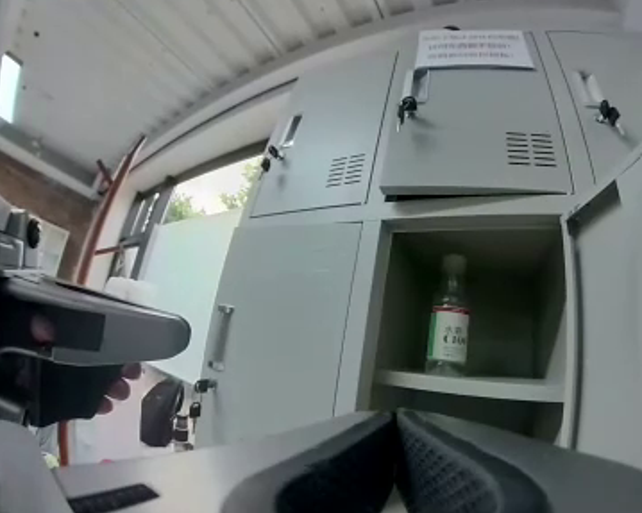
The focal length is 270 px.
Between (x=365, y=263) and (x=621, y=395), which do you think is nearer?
(x=621, y=395)

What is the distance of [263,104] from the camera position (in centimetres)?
183.7

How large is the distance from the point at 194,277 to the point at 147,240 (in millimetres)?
1263

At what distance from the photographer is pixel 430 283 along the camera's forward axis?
1.666 feet

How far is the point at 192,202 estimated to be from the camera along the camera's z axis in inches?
103.61

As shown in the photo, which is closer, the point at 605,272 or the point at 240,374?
the point at 605,272

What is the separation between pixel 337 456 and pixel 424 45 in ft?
2.106

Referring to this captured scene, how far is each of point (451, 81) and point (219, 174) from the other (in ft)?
8.105

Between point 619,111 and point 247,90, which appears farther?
point 247,90

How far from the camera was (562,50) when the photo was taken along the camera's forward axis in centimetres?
30.7

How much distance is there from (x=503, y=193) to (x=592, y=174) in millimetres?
128

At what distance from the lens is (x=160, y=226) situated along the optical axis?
2.874 m

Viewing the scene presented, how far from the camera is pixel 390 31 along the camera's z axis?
1.222 m

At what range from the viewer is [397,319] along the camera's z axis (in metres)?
0.402

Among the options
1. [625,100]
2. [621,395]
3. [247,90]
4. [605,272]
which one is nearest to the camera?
[621,395]

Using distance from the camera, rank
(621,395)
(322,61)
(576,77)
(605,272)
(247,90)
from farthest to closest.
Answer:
(247,90)
(322,61)
(576,77)
(605,272)
(621,395)

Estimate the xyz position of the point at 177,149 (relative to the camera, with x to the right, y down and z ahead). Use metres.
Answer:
(-1.422, -1.033, 2.568)

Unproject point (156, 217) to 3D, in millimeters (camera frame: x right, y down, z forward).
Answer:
(-1886, -454, 3036)

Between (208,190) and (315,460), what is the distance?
9.032 feet

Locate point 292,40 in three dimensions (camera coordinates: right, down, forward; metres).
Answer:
(-0.265, -1.441, 1.619)

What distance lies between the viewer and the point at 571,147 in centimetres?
25.5

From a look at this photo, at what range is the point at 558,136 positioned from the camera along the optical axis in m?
0.269

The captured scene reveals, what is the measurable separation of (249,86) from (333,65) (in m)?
1.490
